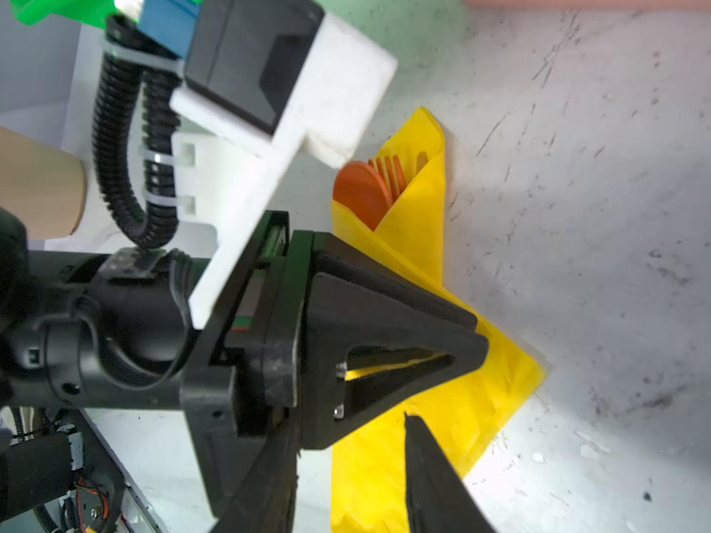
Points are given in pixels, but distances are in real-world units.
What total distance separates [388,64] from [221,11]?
39mm

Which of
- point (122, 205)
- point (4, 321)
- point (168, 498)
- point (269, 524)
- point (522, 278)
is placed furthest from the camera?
point (168, 498)

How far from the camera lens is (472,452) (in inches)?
5.94

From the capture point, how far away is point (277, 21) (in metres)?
0.069

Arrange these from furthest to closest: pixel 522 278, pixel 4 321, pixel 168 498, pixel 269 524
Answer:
pixel 168 498 → pixel 522 278 → pixel 4 321 → pixel 269 524

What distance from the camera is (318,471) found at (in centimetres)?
19.7

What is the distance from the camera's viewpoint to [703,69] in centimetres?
11.7

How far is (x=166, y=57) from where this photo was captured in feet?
0.274

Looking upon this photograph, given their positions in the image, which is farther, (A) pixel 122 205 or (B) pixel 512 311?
(B) pixel 512 311

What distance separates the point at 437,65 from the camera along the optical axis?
16.7 cm

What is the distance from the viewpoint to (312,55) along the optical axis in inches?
2.86

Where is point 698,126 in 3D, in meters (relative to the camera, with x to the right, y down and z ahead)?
(0.123, -0.047, 0.117)

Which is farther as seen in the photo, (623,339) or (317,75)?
(623,339)

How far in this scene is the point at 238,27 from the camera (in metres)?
0.069

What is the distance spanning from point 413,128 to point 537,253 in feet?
0.275

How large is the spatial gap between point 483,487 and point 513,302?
0.259 feet

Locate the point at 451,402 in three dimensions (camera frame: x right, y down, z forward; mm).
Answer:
(44, 58, 153)

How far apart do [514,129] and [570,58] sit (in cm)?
3.3

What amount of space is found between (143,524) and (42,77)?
0.587 m

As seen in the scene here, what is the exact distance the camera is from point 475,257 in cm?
15.5

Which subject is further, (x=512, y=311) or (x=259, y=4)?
(x=512, y=311)

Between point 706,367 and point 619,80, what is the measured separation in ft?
0.340

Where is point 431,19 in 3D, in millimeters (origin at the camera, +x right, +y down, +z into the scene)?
(41, -125, 170)
